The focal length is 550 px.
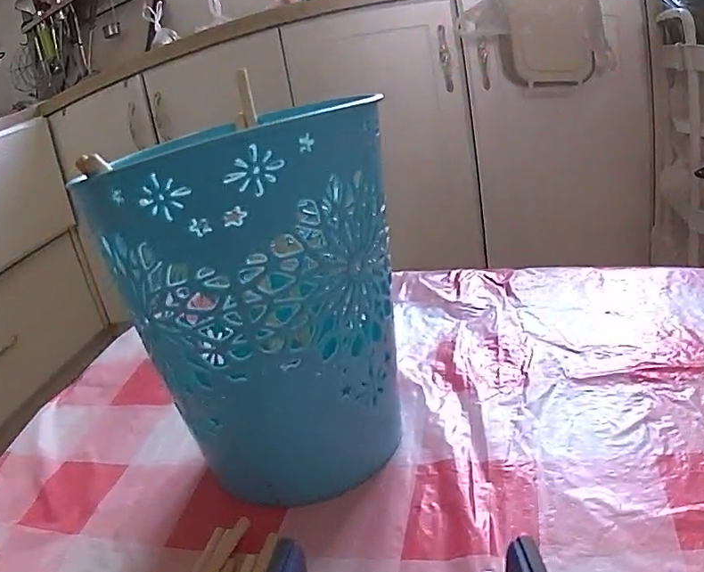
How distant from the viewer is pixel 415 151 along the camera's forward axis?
114.1 cm

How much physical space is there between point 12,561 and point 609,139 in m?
1.131

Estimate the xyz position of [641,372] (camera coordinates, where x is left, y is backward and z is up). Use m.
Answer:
(-0.156, -0.266, -0.041)

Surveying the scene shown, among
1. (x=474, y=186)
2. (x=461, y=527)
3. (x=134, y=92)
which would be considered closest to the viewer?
(x=461, y=527)

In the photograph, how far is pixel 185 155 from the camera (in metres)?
0.160

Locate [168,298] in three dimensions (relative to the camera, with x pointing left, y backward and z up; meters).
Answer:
(0.065, -0.187, -0.002)

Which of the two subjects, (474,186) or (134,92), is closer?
(474,186)

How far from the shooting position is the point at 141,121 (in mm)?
1268

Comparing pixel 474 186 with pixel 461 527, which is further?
pixel 474 186

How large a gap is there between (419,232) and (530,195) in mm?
257

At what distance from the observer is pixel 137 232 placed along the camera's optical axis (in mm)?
175

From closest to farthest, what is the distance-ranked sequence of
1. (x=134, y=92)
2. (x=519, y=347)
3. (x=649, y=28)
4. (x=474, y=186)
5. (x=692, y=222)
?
1. (x=519, y=347)
2. (x=692, y=222)
3. (x=649, y=28)
4. (x=474, y=186)
5. (x=134, y=92)

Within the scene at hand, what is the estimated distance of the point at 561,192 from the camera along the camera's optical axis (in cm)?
107.4

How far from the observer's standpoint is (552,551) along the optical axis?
17.5 cm

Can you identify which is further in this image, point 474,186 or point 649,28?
point 474,186

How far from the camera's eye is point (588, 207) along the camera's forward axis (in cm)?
107.0

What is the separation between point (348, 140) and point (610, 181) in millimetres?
1012

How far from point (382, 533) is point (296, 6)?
3.725 ft

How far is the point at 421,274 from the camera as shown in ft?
1.442

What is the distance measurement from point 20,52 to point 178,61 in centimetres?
103.8

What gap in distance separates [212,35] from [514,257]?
85.1cm

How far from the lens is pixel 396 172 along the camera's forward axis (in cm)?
117.1

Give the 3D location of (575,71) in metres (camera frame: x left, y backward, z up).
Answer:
(-0.378, -0.877, 0.405)
